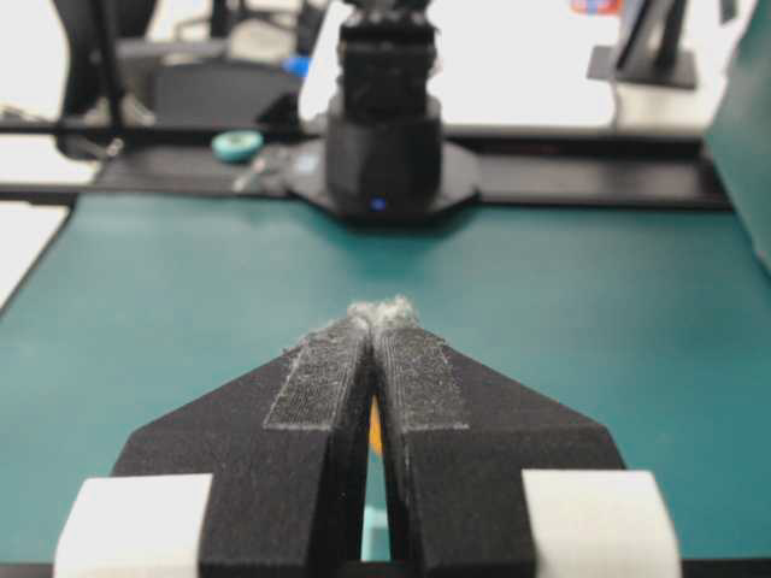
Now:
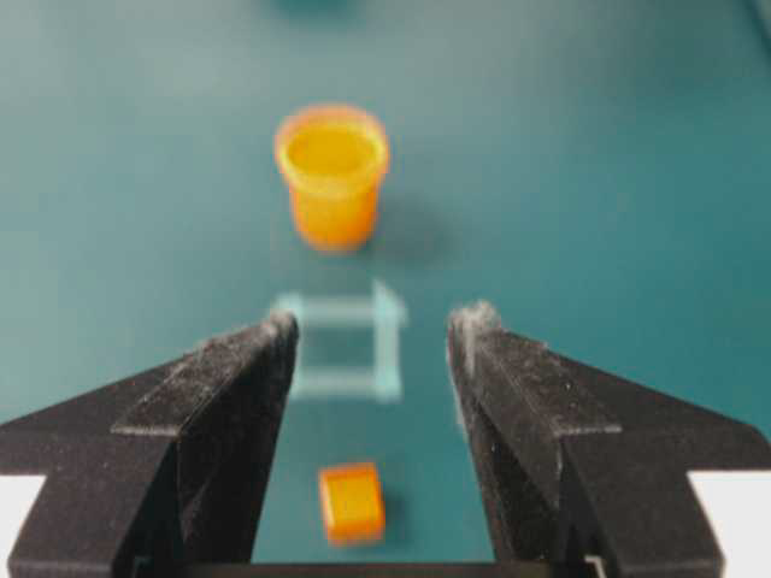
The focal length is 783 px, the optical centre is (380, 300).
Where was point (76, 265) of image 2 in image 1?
hidden
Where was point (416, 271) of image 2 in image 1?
hidden
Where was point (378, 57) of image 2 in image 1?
[445, 316]
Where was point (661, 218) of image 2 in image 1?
[706, 453]
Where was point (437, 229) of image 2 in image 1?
hidden
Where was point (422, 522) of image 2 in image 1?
out of view
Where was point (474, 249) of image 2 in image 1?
hidden
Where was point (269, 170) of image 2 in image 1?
hidden
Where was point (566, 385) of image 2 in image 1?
on the gripper
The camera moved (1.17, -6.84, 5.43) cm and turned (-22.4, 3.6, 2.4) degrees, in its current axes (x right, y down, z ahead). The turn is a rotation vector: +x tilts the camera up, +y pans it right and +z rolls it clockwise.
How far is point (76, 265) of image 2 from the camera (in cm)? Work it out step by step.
Same point in image 1: hidden, so can't triangulate
Depth ~ 46.5 cm
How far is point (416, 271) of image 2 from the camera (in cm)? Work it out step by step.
Same point in image 1: hidden, so can't triangulate
Depth ~ 47.2 cm
